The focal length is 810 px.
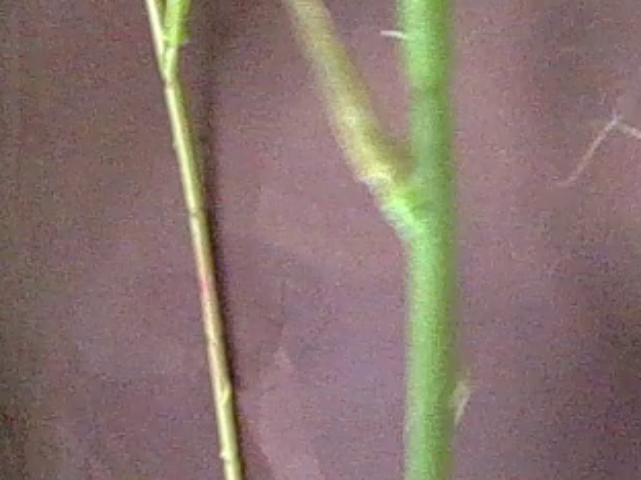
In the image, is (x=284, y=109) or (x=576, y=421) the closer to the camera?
(x=576, y=421)

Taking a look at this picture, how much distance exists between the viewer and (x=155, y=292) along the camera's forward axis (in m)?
0.167

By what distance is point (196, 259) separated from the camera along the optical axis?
158 mm

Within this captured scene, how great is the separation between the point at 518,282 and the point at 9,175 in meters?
0.123

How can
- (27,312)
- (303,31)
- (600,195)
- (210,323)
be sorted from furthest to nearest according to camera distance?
(27,312)
(210,323)
(303,31)
(600,195)

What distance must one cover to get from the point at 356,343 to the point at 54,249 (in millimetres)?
80

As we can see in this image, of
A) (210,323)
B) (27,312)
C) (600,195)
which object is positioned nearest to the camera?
(600,195)

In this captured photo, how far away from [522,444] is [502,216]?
3.7 centimetres

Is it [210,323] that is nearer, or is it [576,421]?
[576,421]

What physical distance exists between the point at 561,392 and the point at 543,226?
0.026m

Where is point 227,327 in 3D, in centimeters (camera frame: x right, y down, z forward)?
(-1.8, 1.7, 15.7)

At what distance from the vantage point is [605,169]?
0.112 meters

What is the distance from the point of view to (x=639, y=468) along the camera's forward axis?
11.6 centimetres

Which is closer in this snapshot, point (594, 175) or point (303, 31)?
point (594, 175)

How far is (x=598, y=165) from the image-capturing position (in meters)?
0.112

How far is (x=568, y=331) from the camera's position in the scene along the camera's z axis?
4.67 inches

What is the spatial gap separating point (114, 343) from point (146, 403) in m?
0.015

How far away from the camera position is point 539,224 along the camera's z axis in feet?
0.388

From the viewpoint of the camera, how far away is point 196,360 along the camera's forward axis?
16.4cm

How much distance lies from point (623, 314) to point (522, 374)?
19 mm

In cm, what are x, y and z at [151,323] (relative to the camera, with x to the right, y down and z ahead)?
(-3.5, 1.8, 17.0)

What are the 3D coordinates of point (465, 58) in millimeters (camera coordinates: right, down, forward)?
(22, -27, 120)

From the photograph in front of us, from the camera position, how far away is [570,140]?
11.4 cm
